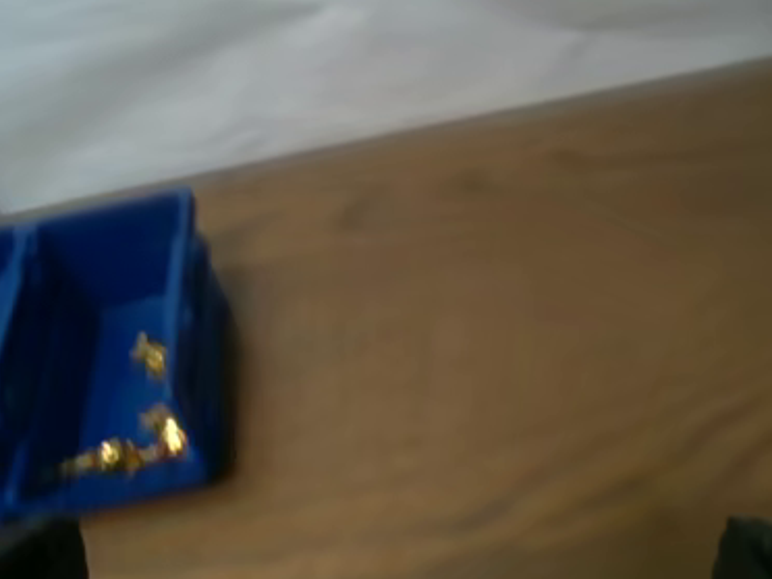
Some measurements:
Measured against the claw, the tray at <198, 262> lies left.
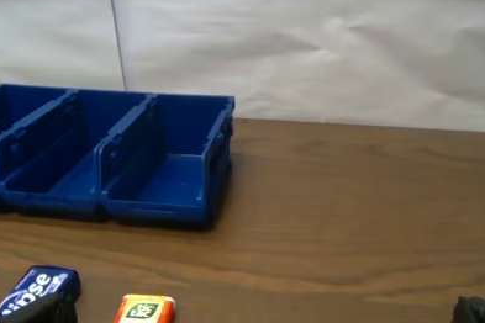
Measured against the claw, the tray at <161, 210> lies left.
